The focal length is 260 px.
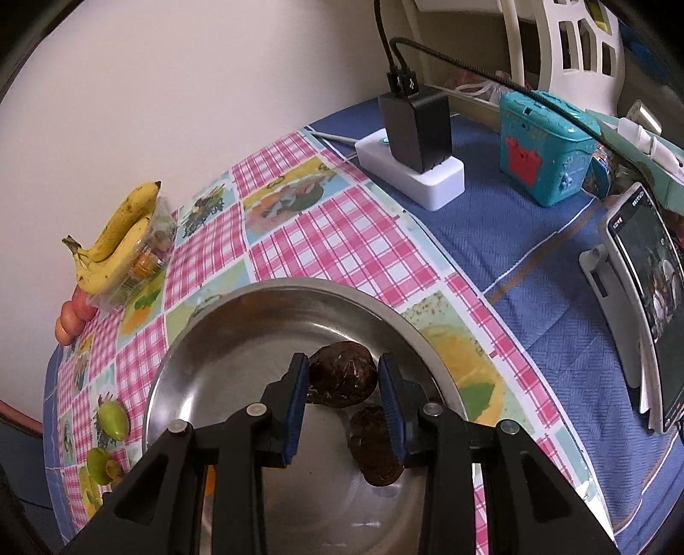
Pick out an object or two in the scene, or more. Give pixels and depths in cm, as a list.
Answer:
- plate (240, 342): 19.3 cm
- charger (413, 158): 18.7 cm

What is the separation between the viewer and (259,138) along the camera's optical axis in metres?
0.370

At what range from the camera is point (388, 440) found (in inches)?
4.22

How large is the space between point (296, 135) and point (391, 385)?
1.301 ft

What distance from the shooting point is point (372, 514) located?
11.3 centimetres

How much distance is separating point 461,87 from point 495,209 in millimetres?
282

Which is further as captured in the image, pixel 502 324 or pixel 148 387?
pixel 148 387

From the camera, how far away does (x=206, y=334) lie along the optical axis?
188 millimetres

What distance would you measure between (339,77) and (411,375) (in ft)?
1.505

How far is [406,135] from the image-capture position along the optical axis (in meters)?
0.170

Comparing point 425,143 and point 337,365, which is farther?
point 425,143

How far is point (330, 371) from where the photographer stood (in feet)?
0.394

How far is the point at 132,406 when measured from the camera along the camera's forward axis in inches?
8.17

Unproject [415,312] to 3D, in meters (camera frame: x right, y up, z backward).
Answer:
(0.049, -0.013, -0.168)

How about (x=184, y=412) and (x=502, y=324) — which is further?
(x=184, y=412)

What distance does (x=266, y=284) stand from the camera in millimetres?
178

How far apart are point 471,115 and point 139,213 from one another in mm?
500

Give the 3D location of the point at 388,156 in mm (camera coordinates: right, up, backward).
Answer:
(45, 128, -218)
